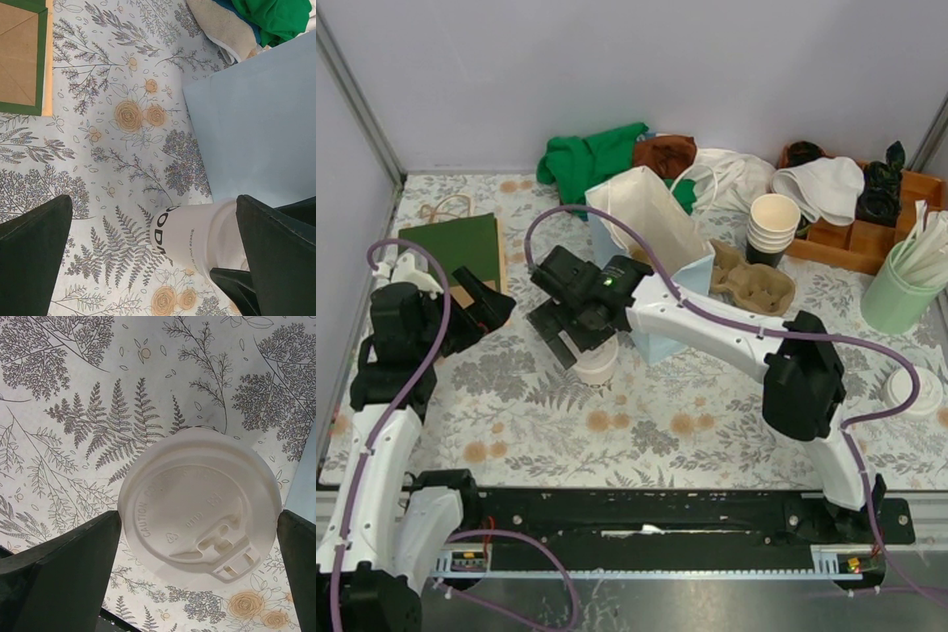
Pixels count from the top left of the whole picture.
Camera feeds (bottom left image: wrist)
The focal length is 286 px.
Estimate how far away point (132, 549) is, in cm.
15.0
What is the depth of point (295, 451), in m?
0.26
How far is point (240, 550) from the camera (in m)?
0.15
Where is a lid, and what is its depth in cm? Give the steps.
Position in the image: (200, 507)
Opposite edges: (130, 470), (270, 550)
Size in pixels = sqrt((270 - 130)^2 + (550 - 470)^2) = 161 px
Physical size ≈ 8.3 cm
Distance = focal length * physical size / size in pixels = 286 * 8.3 / 161 = 14.7 cm
